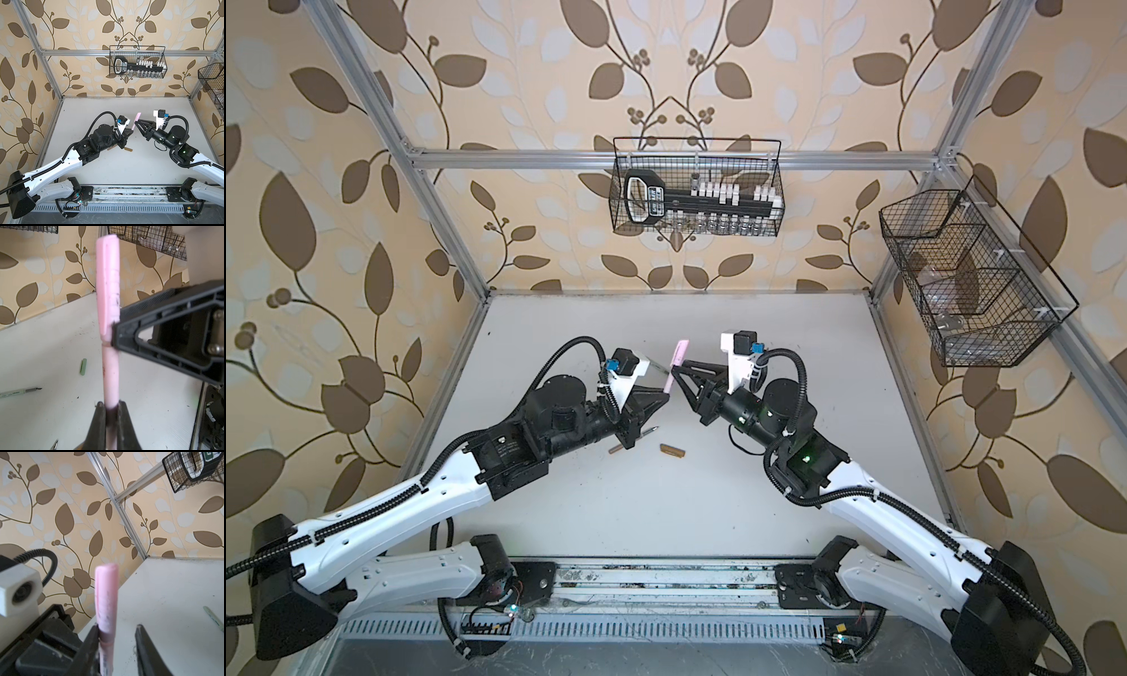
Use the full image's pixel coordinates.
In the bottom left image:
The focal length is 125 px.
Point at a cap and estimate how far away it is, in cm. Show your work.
Position in the image: (107, 599)
Edges: (94, 602), (117, 602)
Span in the image = 117 - 94 = 23 px
Physical span: about 1.4 cm
Depth = focal length * physical span / span in the image = 125 * 1.4 / 23 = 7.6 cm
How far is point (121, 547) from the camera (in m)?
0.86
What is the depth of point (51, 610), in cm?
18.2
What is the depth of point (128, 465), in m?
0.61
